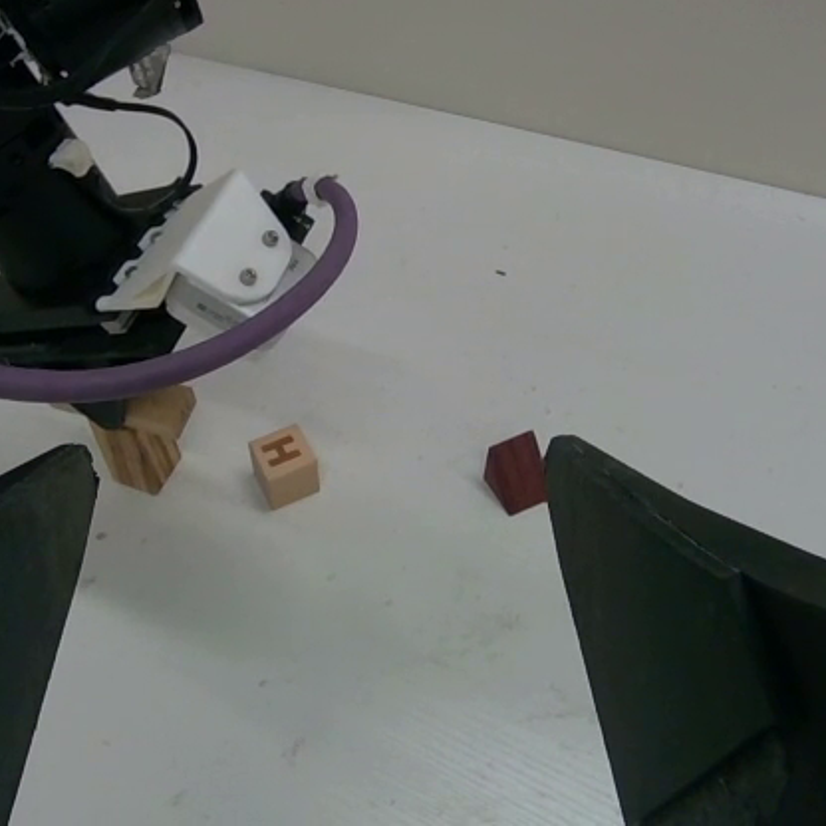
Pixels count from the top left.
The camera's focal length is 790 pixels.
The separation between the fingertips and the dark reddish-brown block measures 0.299 metres.
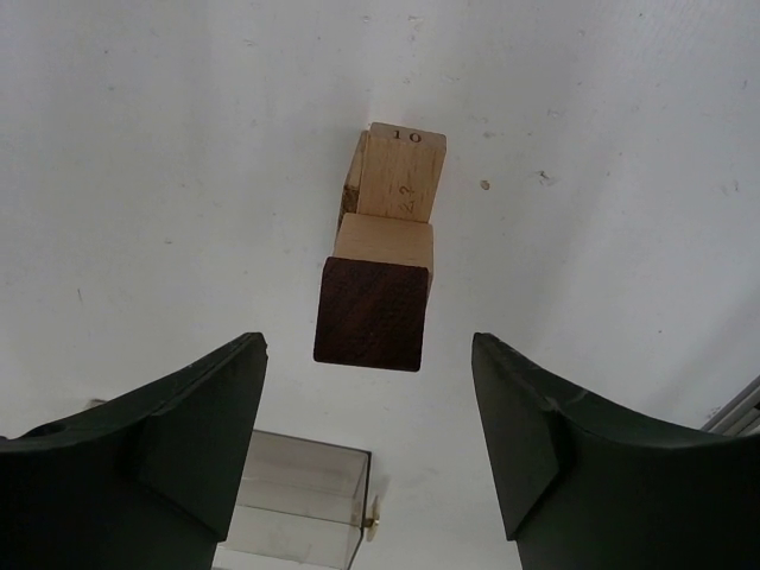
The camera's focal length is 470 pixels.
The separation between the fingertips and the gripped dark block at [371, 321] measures 0.019 metres.
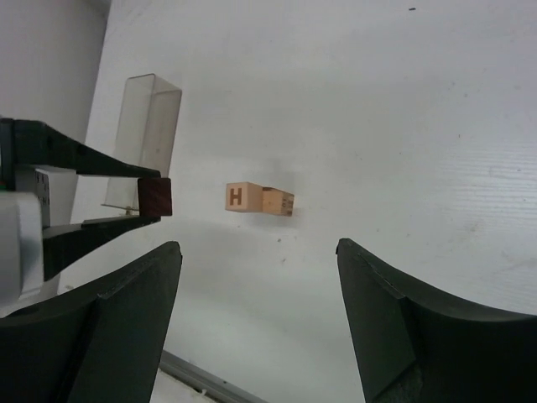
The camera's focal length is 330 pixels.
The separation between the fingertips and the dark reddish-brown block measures 0.137 metres.
